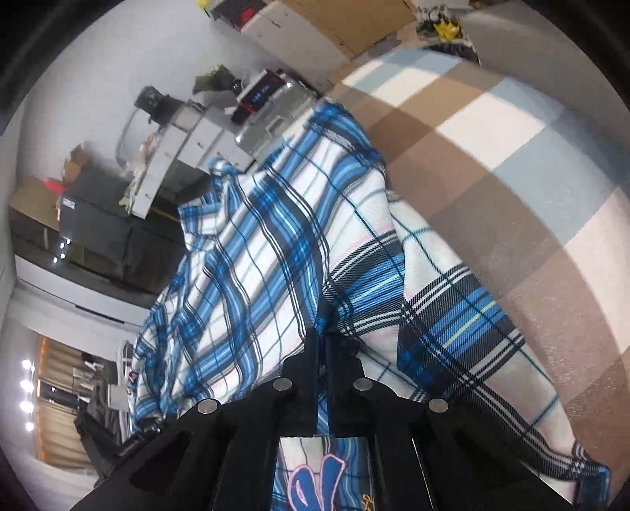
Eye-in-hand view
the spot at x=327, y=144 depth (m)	0.177
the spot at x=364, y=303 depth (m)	0.112
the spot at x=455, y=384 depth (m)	0.082
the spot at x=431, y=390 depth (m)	0.091
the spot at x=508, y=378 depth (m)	0.070
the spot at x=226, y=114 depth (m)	1.227
